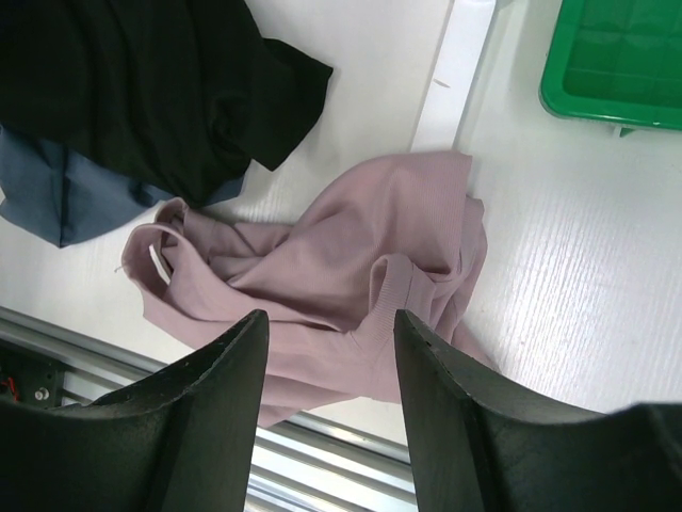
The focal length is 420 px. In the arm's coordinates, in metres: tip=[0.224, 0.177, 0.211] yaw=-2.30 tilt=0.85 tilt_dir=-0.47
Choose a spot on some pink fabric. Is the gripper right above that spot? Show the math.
Pink fabric: at (389, 240)
Going straight down, the gripper lands at: (382, 284)
Offset right in the picture ~ -0.004 m
Offset up in the picture ~ 0.026 m
Picture right, in the arm's axes = (cos(yaw), sin(yaw)) = (cos(-2.30), sin(-2.30)) = (-0.666, -0.746)
Picture up, in the arm's axes = (-sin(yaw), cos(yaw)) = (0.746, -0.666)
Move = offset right * picture right + offset up * picture up = -0.004 * (-0.666, -0.746) + 0.026 * (0.746, -0.666) = (0.022, -0.014) m
Goal = tip + move = (0.224, 0.177) + (0.022, -0.014) = (0.246, 0.163) m
Length of the move = sqrt(0.022**2 + (-0.014)**2) = 0.026 m
Lined up (within 0.02 m)? 0.026 >= 0.02, so no
